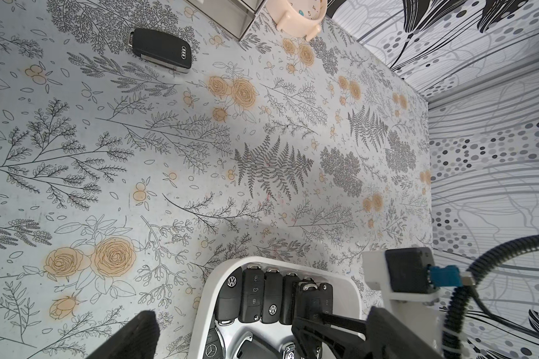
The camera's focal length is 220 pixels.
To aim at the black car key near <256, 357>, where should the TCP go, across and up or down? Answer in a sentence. To line the gripper up with the black car key near <256, 357>, it should move 0.3 cm to the left and 22.1 cm down.
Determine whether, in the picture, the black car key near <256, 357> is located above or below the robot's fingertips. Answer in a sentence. The black car key near <256, 357> appears below the robot's fingertips in the picture.
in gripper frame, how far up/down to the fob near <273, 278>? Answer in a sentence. For the arm to point straight at the fob near <273, 278>, its up/down shift in the gripper frame is 15.4 cm down.
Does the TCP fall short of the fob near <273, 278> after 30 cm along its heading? No.
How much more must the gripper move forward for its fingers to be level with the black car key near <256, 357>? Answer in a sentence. The axial distance from the jaws to the black car key near <256, 357> is 10.4 cm.
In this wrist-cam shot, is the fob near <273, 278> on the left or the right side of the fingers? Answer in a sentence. For alignment with the fob near <273, 278>, the direction of travel is right.
